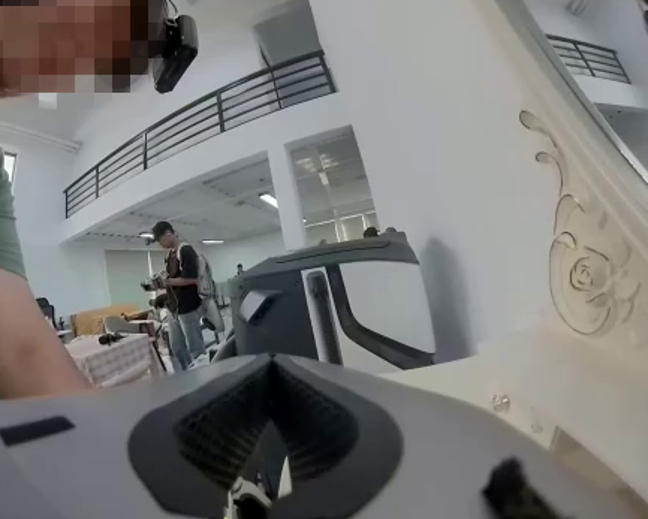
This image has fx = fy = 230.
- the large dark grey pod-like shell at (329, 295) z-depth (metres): 0.65
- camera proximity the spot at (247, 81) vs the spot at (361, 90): spot at (361, 90)
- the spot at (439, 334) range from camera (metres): 0.98
